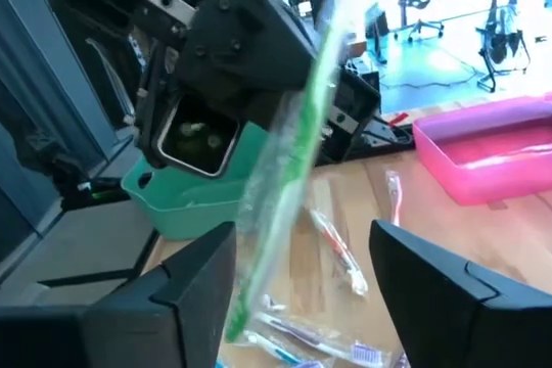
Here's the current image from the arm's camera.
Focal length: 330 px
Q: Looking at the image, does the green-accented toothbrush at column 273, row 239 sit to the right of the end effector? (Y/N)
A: N.
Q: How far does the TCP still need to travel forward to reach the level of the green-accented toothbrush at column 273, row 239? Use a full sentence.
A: Only counting the approach direction, the green-accented toothbrush at column 273, row 239 is forward of the fingertip plane by 0.018 meters.
